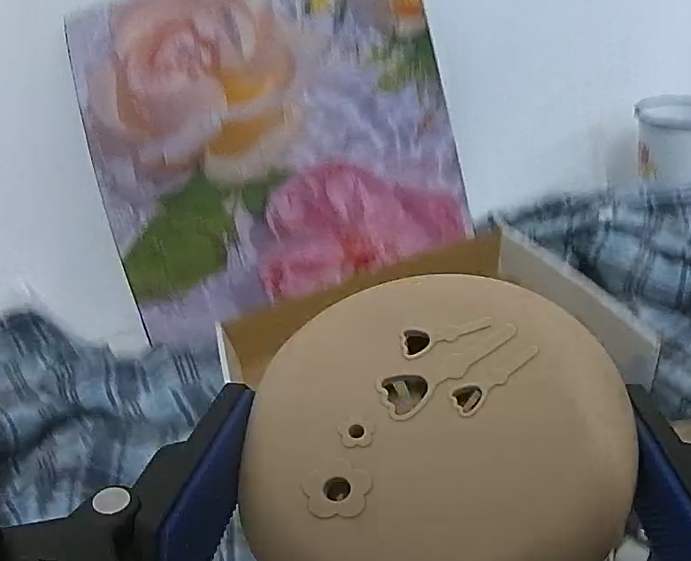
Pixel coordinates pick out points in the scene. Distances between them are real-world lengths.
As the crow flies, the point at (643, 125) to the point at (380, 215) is 28.5 centimetres.
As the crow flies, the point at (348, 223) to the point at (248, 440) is 34.7 centimetres.
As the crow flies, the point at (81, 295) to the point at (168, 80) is 22.2 centimetres.
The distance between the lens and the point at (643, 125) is 46.7 centimetres.
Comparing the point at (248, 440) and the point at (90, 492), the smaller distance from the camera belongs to the point at (248, 440).
